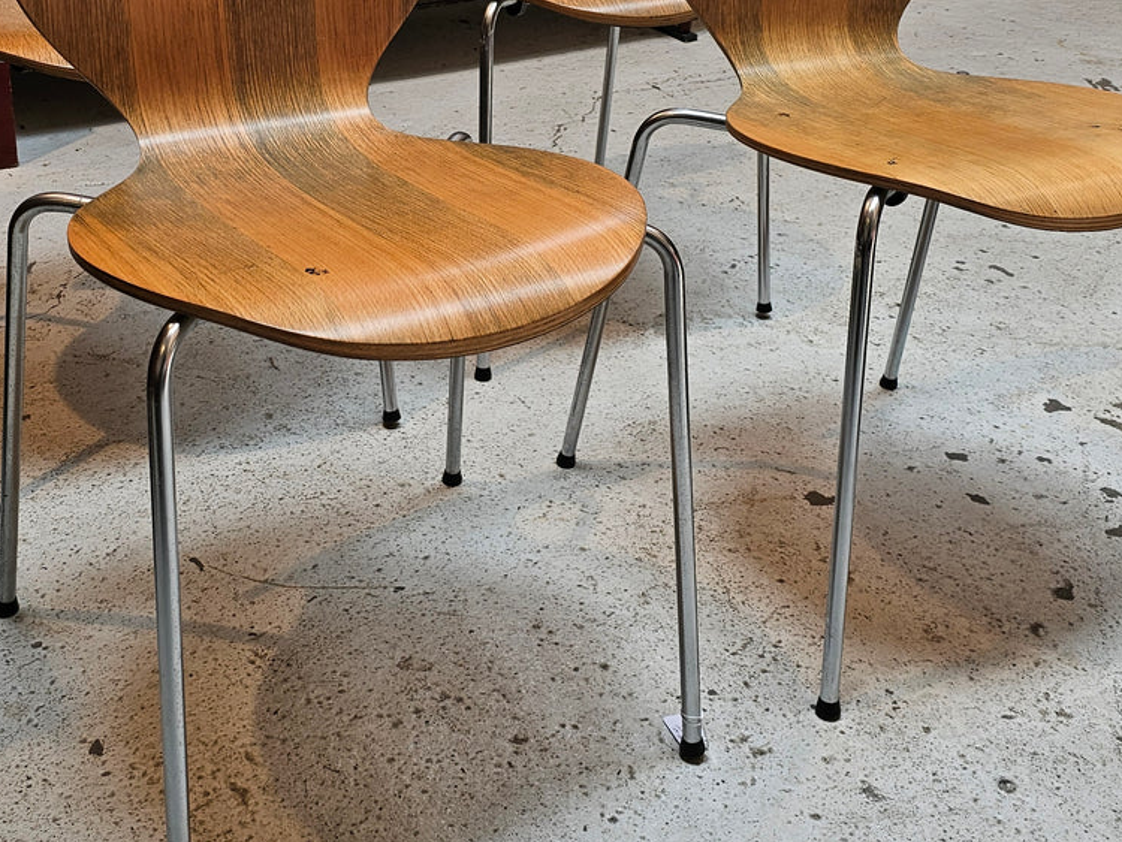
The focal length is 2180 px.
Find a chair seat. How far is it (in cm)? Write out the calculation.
Location: (364, 238)
Endpoints: (72, 229), (635, 249)
Apparent size = √((635 − 72)² + (249 − 229)²) = 563 px
Physical size ≈ 41.0 cm
Depth = focal length × physical size ÷ apparent size = 2180 × 41.0 ÷ 563 = 158.8 cm
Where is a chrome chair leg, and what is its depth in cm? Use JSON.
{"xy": [169, 657], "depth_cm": 149.3}
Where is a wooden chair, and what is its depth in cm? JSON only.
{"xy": [256, 74], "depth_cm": 178.1}
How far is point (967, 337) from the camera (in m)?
2.39
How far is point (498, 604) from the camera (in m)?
1.88
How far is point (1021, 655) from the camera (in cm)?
184.4
